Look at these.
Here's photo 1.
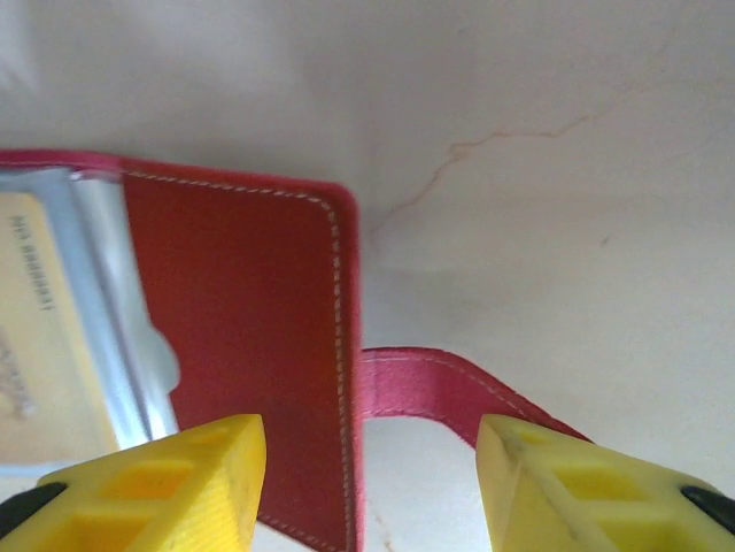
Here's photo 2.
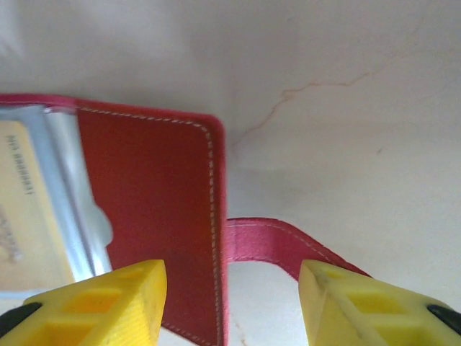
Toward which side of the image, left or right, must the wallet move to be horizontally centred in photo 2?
right
